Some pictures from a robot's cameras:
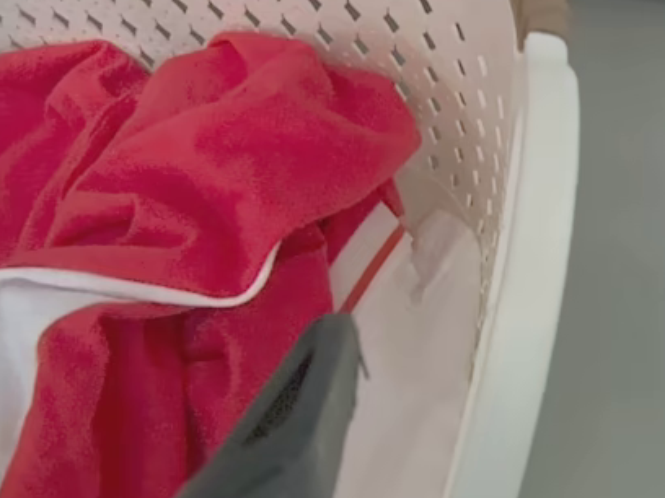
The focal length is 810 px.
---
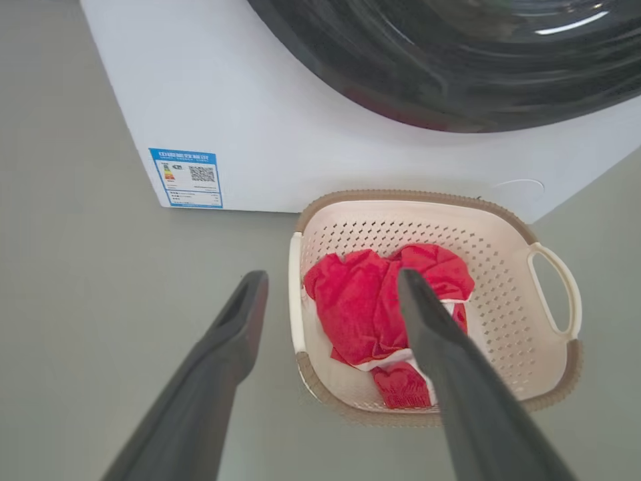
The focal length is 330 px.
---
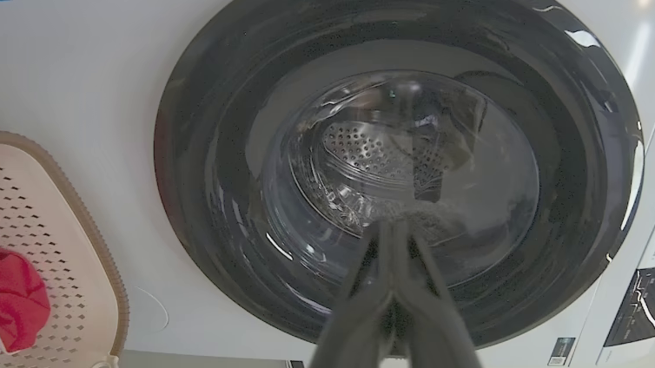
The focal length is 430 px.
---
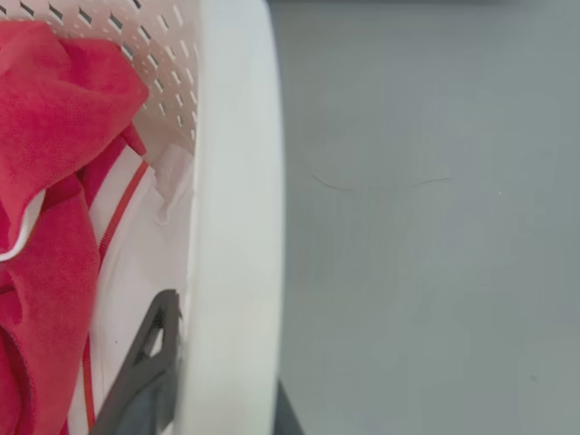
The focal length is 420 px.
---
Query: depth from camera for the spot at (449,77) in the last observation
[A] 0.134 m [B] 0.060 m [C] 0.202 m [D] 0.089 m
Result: [C] 0.202 m
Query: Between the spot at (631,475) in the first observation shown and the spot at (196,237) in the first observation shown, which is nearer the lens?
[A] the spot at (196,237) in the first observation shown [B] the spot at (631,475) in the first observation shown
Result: [A] the spot at (196,237) in the first observation shown
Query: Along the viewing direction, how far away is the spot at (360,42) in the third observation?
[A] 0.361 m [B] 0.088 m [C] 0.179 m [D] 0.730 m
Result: [A] 0.361 m
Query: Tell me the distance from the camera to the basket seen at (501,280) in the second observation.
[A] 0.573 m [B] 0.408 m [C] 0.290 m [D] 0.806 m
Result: [B] 0.408 m
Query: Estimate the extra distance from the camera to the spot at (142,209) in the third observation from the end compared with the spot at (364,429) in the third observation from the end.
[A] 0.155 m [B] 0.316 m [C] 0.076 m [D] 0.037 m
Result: [C] 0.076 m
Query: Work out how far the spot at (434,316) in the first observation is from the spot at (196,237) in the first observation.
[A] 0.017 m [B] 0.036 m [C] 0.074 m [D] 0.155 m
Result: [C] 0.074 m
